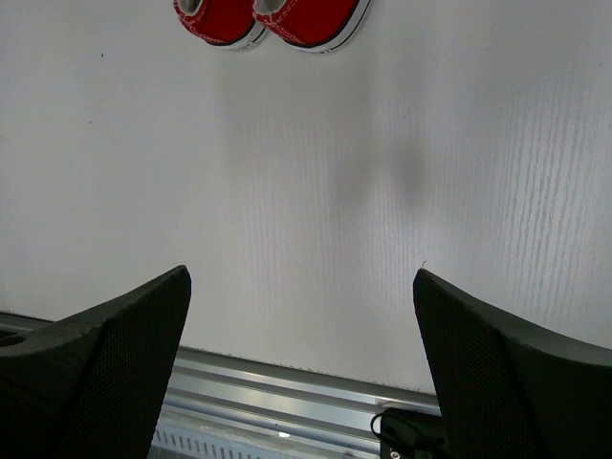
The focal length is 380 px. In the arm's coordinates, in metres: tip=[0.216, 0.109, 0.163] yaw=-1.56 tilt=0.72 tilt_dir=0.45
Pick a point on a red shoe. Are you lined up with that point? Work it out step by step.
Red shoe: pixel (224, 23)
Where the gripper would land if lowered vertically: (373, 209)
Gap right in the image ≈ -0.090 m
Gap up in the image ≈ 0.124 m
Image right, in the arm's axes = (cos(yaw), sin(yaw)) = (cos(-1.56), sin(-1.56)) = (0.011, -1.000)
Image up, in the arm's axes = (-sin(yaw), cos(yaw)) = (1.000, 0.011)
Move = gap right × image right + gap up × image up = -0.090 × (0.011, -1.000) + 0.124 × (1.000, 0.011) = (0.123, 0.091) m
New position = tip + move = (0.216, 0.109) + (0.123, 0.091) = (0.339, 0.200) m
Distance to move = √(0.123² + 0.091²) = 0.153 m
Lined up (within 0.02 m)? 0.153 ≥ 0.02, so no
